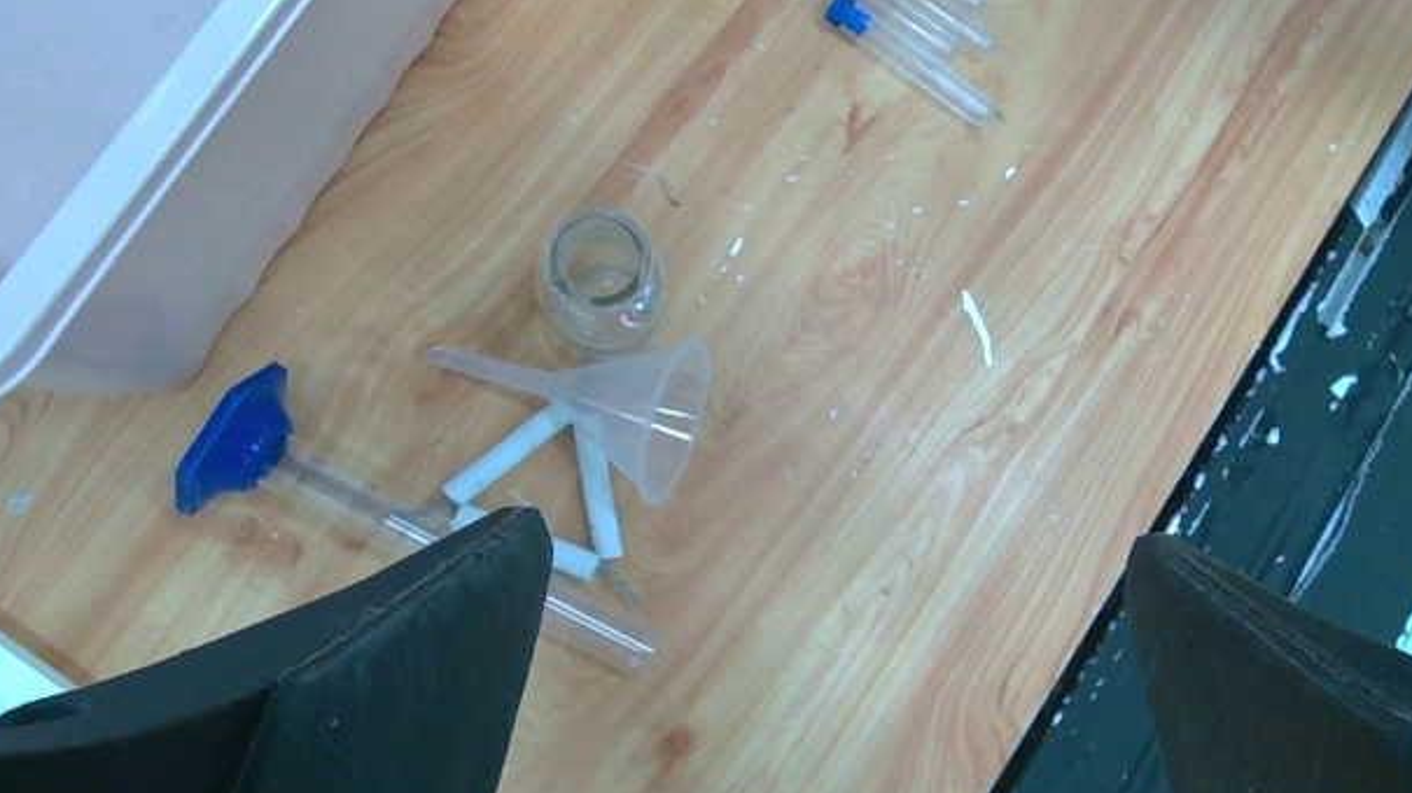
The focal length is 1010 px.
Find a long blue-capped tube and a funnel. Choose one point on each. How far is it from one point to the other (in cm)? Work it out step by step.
Long blue-capped tube: pixel (925, 68), depth ≈ 43.9 cm
Funnel: pixel (635, 395), depth ≈ 36.2 cm
Gap in the image plane ≈ 18.2 cm
Depth gap = 43.9 − 36.2 = 7.7 cm
Total distance = √(gap in the image plane² + depth gap²) = √(18.2² + 7.7²) = 19.8 cm
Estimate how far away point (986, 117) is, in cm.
44.2
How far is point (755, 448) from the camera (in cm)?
40.3
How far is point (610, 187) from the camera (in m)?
0.405
